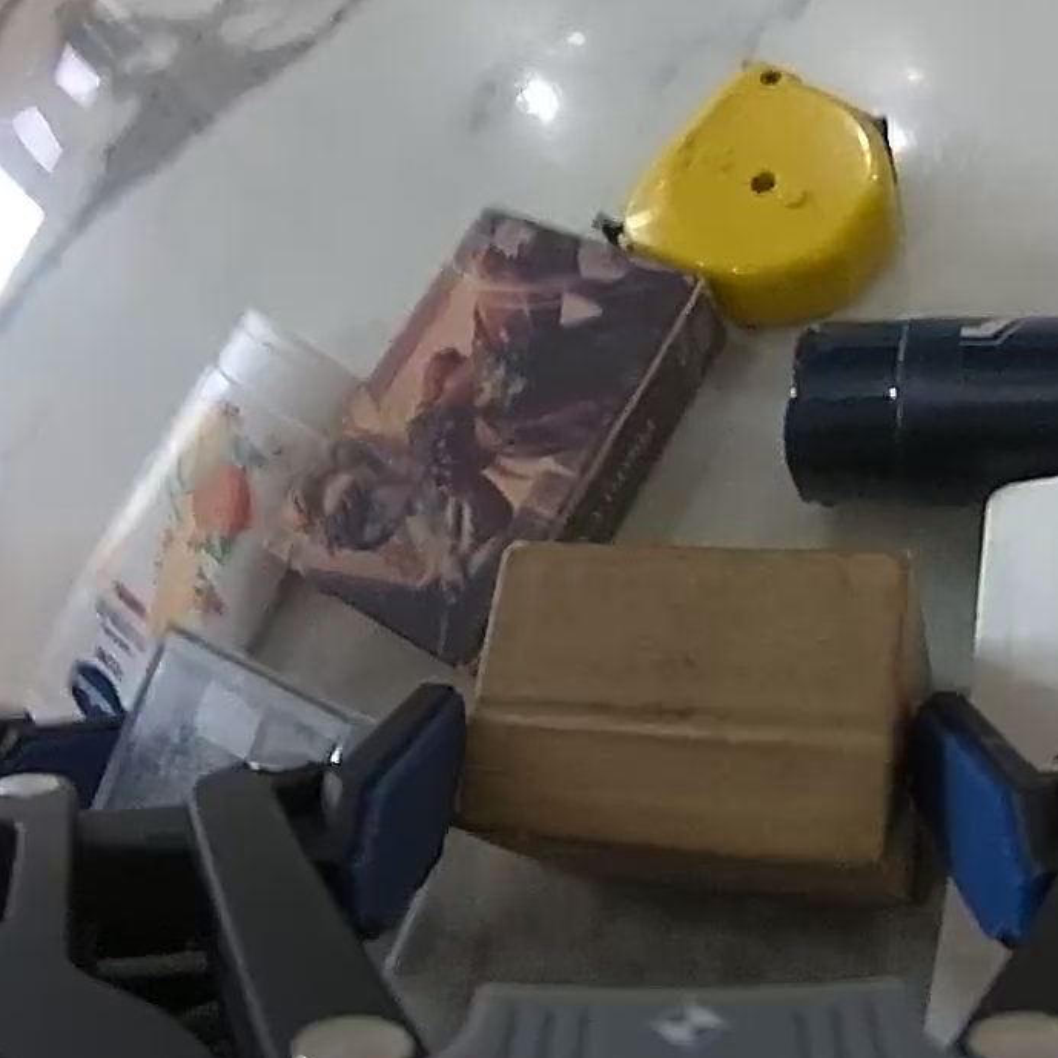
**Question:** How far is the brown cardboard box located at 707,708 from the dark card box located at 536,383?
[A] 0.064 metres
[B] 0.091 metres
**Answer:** B

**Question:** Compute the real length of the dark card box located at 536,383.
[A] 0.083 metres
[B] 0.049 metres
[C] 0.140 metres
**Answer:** A

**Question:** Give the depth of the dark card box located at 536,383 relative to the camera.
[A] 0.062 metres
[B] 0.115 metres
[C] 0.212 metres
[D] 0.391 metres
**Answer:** C

